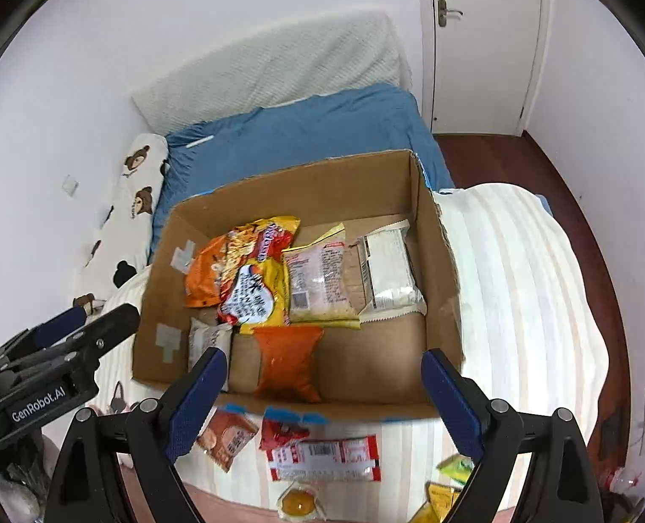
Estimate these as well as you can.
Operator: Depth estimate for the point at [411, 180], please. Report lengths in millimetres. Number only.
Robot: 271
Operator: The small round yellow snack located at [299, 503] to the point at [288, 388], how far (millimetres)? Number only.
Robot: 152
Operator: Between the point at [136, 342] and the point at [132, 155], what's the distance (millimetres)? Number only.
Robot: 1294
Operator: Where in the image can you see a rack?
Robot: Not in the image
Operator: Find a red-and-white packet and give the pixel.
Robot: [325, 453]
